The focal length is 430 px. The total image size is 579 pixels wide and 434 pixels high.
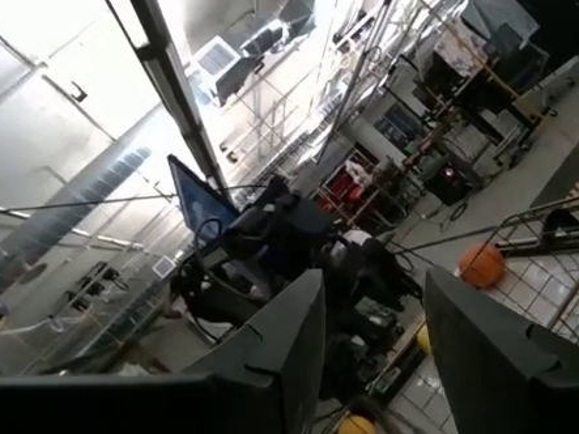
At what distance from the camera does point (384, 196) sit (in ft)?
17.344

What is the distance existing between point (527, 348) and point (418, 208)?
5453mm

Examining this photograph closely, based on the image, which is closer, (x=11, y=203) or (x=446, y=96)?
(x=11, y=203)

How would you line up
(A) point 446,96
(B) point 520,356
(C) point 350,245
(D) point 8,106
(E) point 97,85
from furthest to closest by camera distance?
(A) point 446,96 → (E) point 97,85 → (D) point 8,106 → (C) point 350,245 → (B) point 520,356

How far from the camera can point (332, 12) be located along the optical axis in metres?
4.538

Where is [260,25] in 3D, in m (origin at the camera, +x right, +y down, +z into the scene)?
(-0.255, -1.777, 3.975)

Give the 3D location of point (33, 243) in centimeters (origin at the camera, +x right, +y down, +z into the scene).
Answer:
(-188.2, 19.9, 334.8)

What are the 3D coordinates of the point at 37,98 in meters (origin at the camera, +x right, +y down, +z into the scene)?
(-1.724, -0.816, 3.114)

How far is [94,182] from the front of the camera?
3.469 metres

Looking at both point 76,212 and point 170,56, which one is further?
point 76,212

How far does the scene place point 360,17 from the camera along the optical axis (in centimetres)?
496.5

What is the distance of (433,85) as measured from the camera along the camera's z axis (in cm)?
466.5

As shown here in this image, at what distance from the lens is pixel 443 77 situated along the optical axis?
15.126 feet

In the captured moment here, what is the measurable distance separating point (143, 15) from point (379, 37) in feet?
11.708

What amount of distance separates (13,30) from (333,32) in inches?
129.00

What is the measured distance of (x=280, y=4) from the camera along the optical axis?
13.573 ft

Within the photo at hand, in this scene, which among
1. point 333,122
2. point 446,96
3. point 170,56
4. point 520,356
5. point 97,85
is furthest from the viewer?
point 333,122

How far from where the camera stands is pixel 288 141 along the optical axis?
5225mm

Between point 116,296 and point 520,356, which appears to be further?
point 116,296

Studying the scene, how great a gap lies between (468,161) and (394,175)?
3.011ft

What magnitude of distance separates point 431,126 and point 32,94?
12.993 feet

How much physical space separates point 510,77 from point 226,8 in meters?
3.413

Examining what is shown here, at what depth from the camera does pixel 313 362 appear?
84 millimetres
